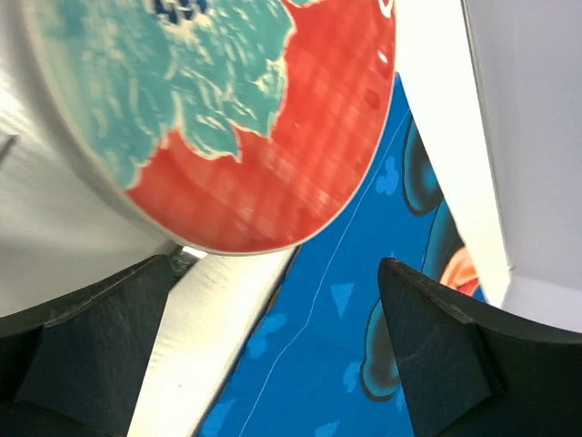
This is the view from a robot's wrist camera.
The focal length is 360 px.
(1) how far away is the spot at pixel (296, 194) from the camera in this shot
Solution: Approximately 8.5 in.
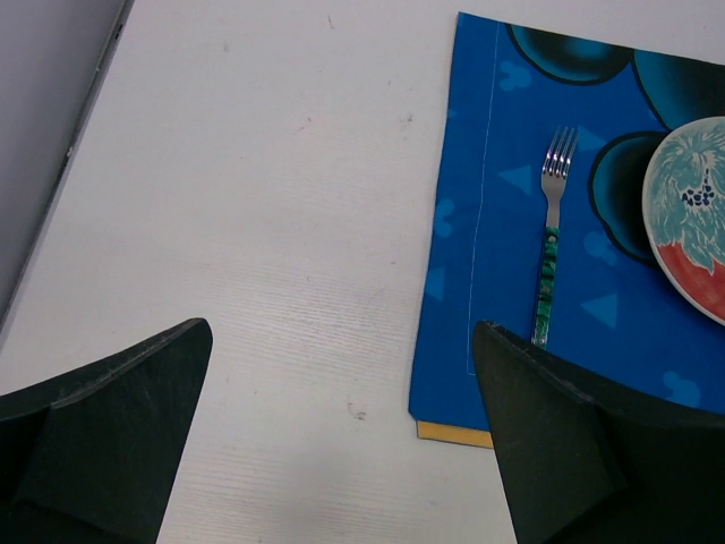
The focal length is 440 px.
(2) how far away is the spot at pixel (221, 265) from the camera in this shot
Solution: Approximately 14.7 in.
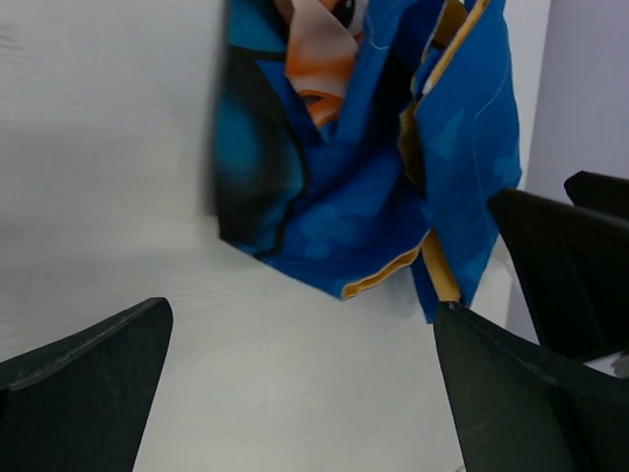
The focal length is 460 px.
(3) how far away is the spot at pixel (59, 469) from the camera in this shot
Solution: Approximately 3.4 in.
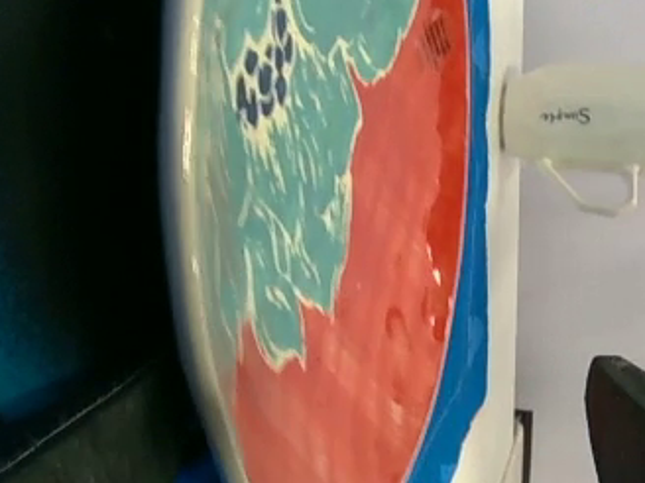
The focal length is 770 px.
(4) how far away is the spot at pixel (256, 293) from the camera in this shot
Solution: Approximately 7.1 in.
